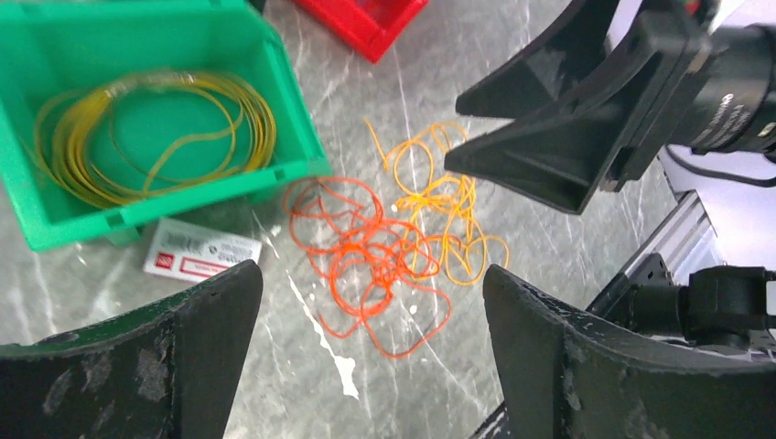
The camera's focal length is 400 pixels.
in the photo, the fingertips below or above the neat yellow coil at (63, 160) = below
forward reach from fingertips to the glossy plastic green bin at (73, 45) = 0.13m
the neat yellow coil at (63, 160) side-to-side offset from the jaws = left by 0.19m
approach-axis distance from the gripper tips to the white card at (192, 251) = 0.07m
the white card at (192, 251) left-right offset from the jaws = left by 0.13m
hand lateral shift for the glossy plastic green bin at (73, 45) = left by 0.17m
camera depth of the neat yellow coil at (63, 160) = 0.24m
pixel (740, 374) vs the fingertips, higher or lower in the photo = lower
